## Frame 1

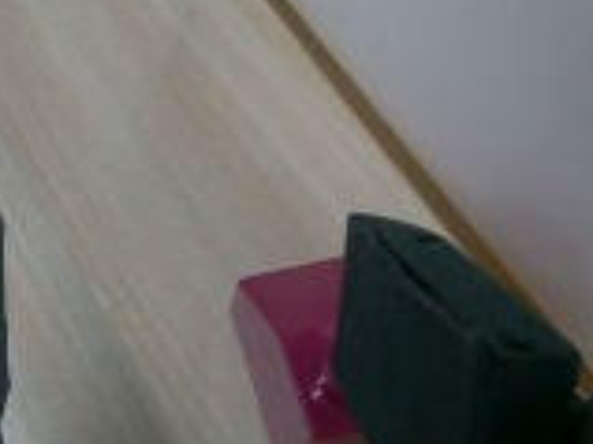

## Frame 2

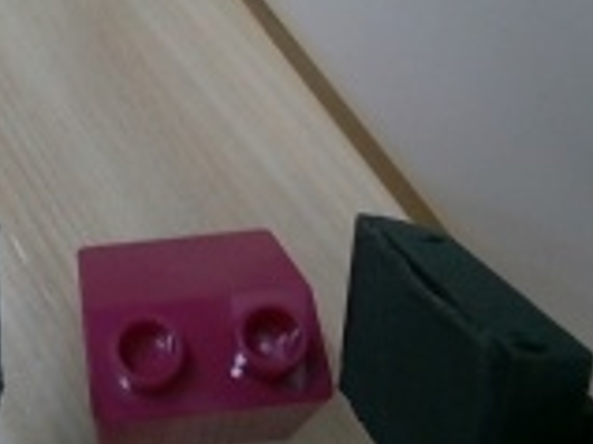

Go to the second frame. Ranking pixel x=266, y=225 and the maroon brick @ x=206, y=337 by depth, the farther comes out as pixel x=266, y=225.
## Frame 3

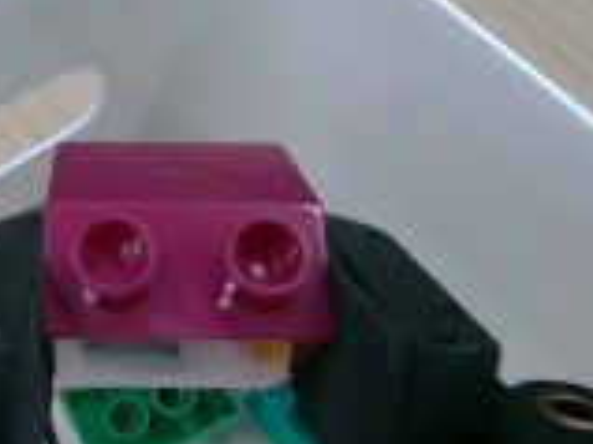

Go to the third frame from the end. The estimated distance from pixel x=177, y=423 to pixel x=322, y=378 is three centimetres.
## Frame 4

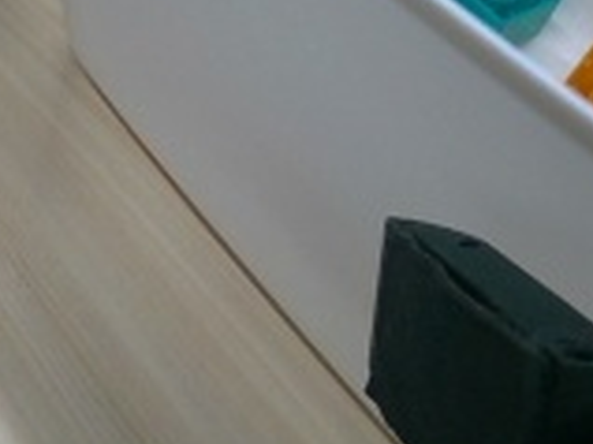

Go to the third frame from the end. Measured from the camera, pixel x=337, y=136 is sixteen centimetres away.
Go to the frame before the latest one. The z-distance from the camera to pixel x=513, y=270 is twenty centimetres.
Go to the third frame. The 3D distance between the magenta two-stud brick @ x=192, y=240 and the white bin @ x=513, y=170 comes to eleven centimetres.
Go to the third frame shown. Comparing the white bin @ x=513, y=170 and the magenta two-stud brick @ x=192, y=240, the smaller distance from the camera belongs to the magenta two-stud brick.
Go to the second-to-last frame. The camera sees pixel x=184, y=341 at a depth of nine centimetres.
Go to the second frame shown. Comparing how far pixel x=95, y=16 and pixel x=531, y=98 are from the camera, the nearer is pixel x=531, y=98.
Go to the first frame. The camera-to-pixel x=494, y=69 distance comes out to thirteen centimetres.
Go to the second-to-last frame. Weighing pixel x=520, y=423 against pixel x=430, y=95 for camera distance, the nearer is pixel x=520, y=423.
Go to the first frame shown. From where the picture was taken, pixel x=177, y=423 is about fourteen centimetres away.
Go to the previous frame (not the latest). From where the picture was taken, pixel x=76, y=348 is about nine centimetres away.
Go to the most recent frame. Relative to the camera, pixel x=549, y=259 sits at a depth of fourteen centimetres.
